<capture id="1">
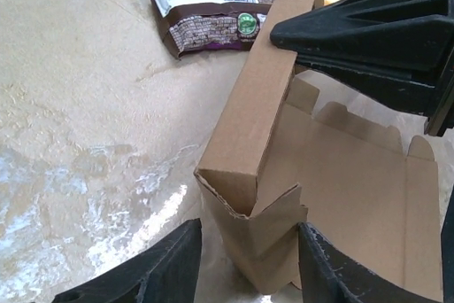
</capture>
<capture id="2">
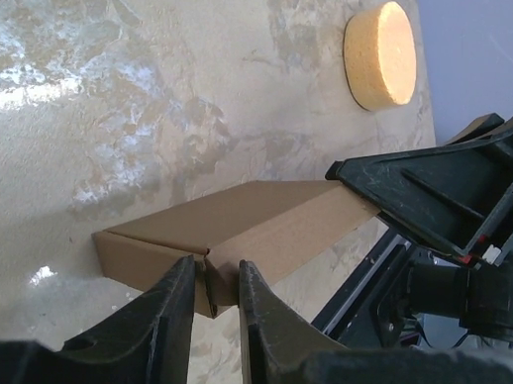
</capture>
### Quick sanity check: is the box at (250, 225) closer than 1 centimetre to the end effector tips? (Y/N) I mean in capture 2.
N

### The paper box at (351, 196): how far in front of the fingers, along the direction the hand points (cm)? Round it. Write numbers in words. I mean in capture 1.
seven centimetres

